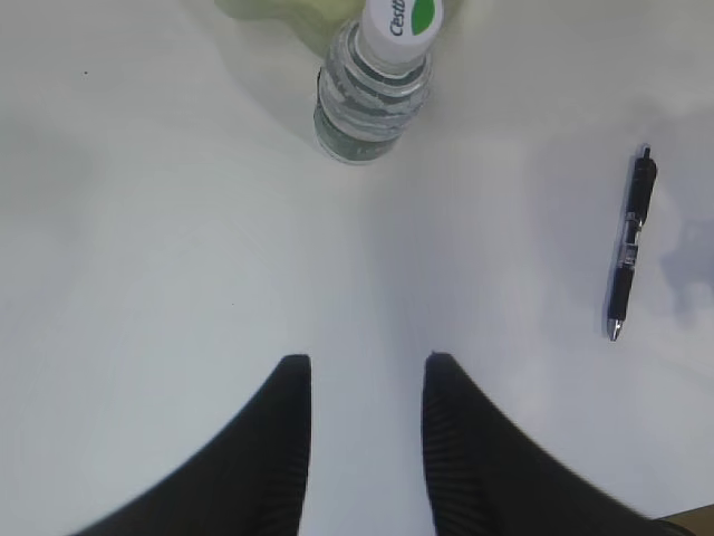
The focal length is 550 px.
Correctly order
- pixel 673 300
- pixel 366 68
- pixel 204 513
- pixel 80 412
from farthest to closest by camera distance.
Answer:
pixel 673 300 → pixel 80 412 → pixel 366 68 → pixel 204 513

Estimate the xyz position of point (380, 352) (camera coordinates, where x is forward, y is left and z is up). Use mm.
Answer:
(393, -17, -73)

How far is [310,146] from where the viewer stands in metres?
0.39

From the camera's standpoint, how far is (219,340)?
0.38 m

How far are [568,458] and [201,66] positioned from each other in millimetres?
386

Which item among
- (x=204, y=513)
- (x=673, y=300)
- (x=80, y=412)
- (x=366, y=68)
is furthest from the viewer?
(x=673, y=300)

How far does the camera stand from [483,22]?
0.41 m

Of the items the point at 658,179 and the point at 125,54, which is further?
the point at 658,179

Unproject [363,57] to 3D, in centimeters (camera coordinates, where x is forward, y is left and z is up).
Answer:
(25.0, -0.3, 8.7)

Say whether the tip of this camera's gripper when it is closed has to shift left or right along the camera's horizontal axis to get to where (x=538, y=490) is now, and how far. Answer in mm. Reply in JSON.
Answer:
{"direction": "right", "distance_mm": 20}

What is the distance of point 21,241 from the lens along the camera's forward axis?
0.37 meters

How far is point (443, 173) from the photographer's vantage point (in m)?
0.41

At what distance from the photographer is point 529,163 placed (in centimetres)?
41.3

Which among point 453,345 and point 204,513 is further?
point 453,345

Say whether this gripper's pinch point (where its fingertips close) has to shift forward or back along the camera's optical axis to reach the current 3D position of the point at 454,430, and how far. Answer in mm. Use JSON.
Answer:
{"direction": "back", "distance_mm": 31}

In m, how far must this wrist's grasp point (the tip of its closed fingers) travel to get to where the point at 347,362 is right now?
0.27

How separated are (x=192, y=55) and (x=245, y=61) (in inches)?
1.46

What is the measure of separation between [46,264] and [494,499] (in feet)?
1.24

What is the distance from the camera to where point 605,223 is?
41.7cm

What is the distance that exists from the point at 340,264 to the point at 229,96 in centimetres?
14.2

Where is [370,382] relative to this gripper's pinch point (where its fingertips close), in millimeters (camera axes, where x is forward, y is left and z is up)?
(271, -7, -59)

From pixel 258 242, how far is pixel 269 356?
0.08 meters

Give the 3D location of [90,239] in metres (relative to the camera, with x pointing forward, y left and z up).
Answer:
(0.374, 0.180, 0.007)

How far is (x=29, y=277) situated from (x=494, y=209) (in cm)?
32.6

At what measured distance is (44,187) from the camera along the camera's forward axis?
373 millimetres

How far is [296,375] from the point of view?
105mm
